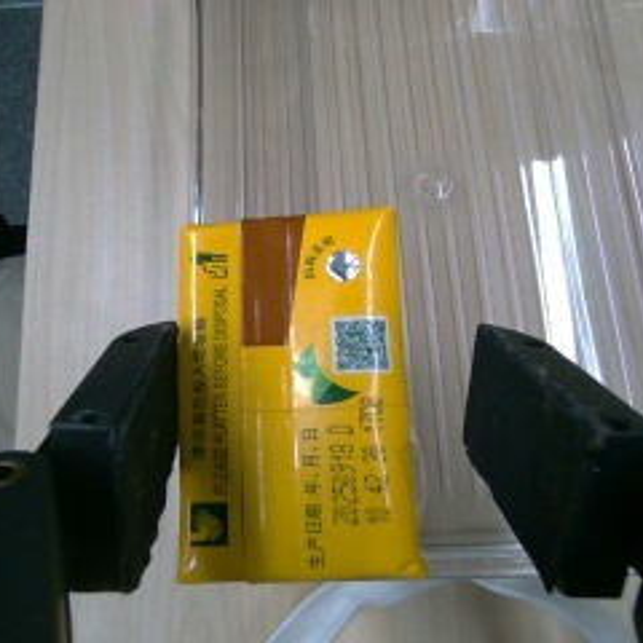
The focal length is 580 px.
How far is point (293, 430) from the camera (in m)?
0.096
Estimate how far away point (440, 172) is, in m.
0.228
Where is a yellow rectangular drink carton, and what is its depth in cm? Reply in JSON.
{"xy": [298, 403], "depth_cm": 9.7}
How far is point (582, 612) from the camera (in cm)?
18.1
